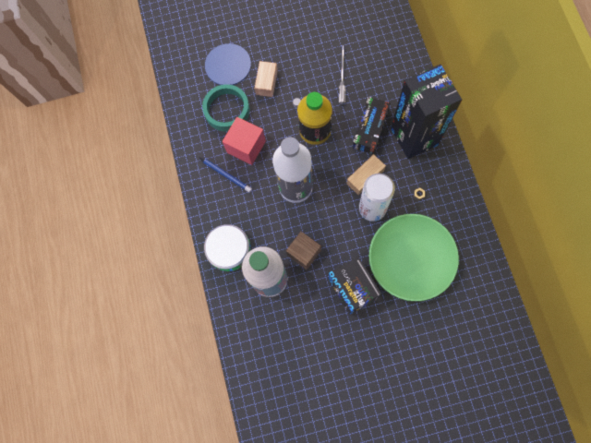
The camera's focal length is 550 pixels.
- distance from the bowl located at (414, 257) to the box located at (425, 111): 284 mm
- the block located at (364, 173) depth estimate: 1067 mm
- the bowl located at (414, 257) distance from viewpoint: 1046 mm
- closer to viewer point (221, 52) vs the box located at (425, 111): the box located at (425, 111)
- point (211, 258) range from camera: 1032 mm
